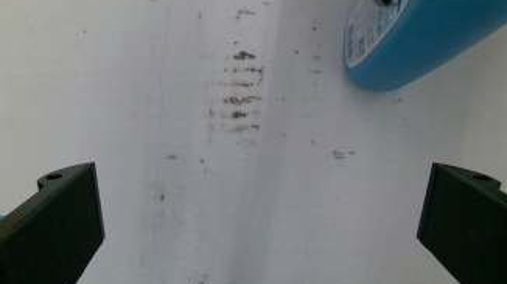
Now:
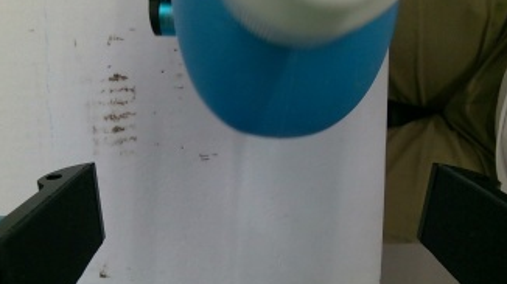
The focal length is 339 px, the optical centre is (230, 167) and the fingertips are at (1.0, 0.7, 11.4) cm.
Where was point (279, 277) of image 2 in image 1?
out of view
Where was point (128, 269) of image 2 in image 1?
[232, 283]
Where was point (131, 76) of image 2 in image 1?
[259, 55]
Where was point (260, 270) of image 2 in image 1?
out of view
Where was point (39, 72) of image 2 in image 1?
[156, 45]
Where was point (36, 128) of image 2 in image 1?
[144, 107]
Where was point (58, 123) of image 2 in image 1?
[170, 103]
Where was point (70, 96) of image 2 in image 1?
[188, 74]
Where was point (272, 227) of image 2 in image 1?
[416, 247]
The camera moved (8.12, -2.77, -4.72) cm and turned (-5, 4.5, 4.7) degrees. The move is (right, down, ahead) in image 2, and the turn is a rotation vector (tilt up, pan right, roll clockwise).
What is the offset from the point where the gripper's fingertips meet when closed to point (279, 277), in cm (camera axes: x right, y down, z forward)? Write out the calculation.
Match in image 1: out of view, so can't triangulate
Estimated depth ≈ 31.0 cm
Right of the camera = (x - centre x) * depth / focal length = (279 - 230) * 31.0 / 339 = 4.5 cm
Down from the camera = (y - centre y) * depth / focal length = (277 - 167) * 31.0 / 339 = 10.1 cm
From the fingertips = (right, down, depth) - fingertips = (4.5, 10.1, 31.0) - (1.0, 0.7, 11.4) = (3.5, 9.4, 19.6) cm
Would the fingertips close on that exact spot? no
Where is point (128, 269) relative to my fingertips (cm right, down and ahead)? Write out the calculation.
Match in image 1: (232, 283)
Lens distortion: small
With the camera's turn undone = (232, 283) rotated by (5, -4.5, -4.7) degrees = (214, 252)
Parallax in x = 214 - 128 = 86 px
Pixels from centre = 214 - 230 = -16 px
Depth = (focal length * move right - pixels from centre * move ahead) / parallax = (339 * 8.12 - (-16) * (-4.72)) / 86 = (2752.68 - 75.52) / 86 = 2677.16 / 86 = 31.1 cm
Right of the camera = (x - centre x) * depth / focal length = (128 - 230) * 31.1 / 339 = -9.4 cm
Down from the camera = (y - centre y) * depth / focal length = (269 - 167) * 31.1 / 339 = 9.4 cm
From the fingertips = (right, down, depth) - fingertips = (-9.4, 9.4, 31.1) - (1.0, 0.7, 11.4) = (-10.4, 8.7, 19.7) cm
Would the fingertips close on that exact spot? no
